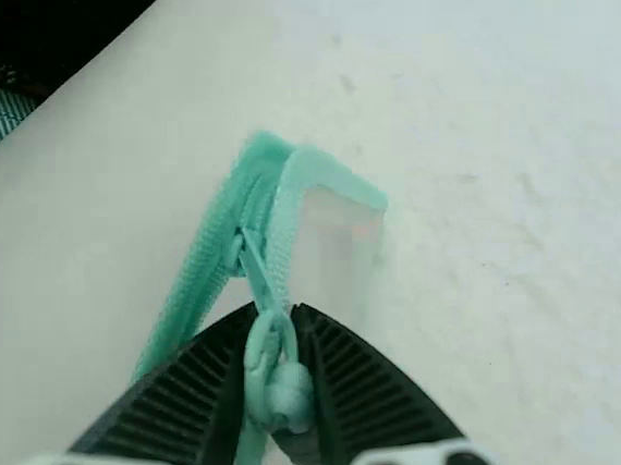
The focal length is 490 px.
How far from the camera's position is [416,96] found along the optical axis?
0.292 meters

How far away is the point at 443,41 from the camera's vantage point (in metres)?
0.287

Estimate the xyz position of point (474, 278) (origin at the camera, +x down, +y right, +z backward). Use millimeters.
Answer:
(26, 93, -279)

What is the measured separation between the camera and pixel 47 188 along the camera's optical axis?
387 millimetres

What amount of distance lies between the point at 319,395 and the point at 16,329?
0.382 m

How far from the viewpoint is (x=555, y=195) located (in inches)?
10.50

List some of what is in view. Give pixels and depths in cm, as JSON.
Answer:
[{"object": "pouch", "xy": [315, 204], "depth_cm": 31.2}]

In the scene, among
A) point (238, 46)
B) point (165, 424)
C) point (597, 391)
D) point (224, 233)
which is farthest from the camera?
point (238, 46)

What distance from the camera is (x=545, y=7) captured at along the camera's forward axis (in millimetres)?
270

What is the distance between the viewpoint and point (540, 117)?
0.885ft

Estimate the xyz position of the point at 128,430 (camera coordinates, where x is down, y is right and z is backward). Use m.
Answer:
(0.035, -0.032, -0.086)

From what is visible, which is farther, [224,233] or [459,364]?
[459,364]

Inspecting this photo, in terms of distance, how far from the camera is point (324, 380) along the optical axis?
10.4 centimetres

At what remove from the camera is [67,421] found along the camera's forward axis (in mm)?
378

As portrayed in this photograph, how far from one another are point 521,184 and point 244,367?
0.214 metres

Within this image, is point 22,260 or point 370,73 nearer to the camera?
point 370,73

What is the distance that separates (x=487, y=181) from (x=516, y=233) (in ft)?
0.109

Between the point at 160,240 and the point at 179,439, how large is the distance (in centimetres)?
28.0
